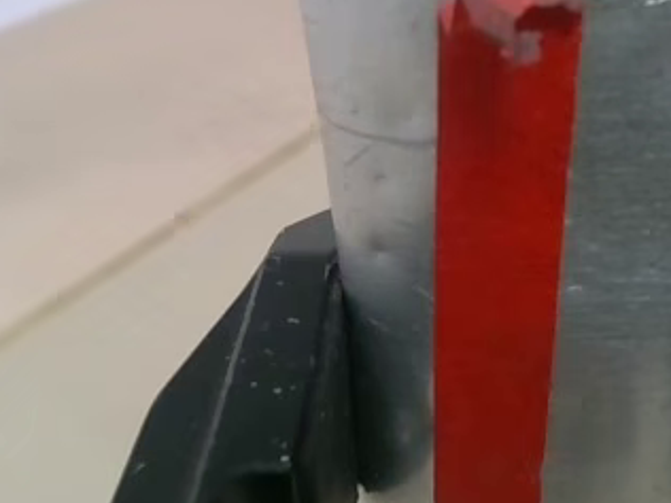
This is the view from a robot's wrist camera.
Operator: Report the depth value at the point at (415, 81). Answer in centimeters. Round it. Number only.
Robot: 6
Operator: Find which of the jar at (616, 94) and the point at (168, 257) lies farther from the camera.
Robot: point at (168, 257)
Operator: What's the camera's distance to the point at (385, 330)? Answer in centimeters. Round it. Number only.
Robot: 7
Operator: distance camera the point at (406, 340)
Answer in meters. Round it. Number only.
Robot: 0.07
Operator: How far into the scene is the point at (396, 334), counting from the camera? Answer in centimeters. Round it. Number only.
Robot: 7
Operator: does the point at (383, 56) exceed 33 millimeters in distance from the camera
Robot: yes
